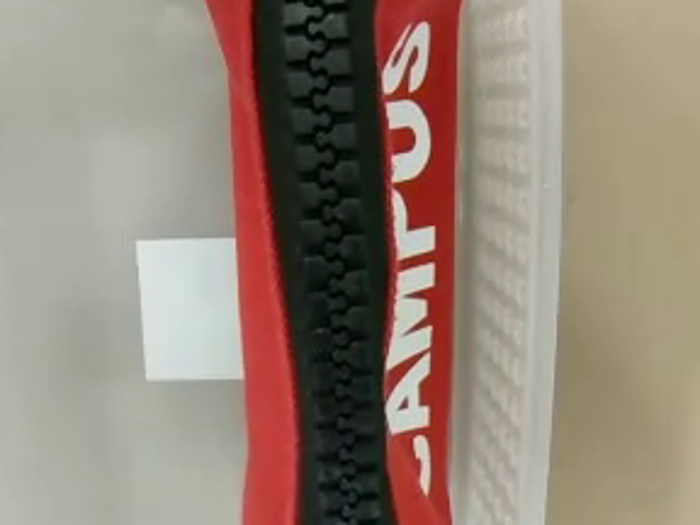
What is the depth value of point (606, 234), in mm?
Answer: 303 millimeters
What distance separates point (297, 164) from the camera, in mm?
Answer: 192 millimeters
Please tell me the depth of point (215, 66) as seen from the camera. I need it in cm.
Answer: 28.5 centimeters
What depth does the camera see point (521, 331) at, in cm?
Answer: 24.2 centimeters
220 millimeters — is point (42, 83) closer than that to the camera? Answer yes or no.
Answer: no
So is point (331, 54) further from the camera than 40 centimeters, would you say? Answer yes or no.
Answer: no
